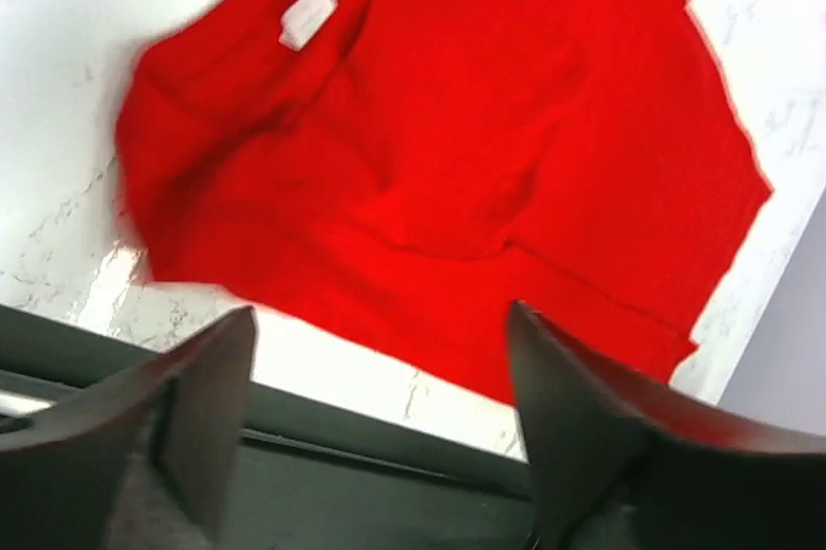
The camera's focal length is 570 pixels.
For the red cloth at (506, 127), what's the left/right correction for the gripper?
80mm right
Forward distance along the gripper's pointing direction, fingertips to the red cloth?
206mm
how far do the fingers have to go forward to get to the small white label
161mm
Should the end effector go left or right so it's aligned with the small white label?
Left
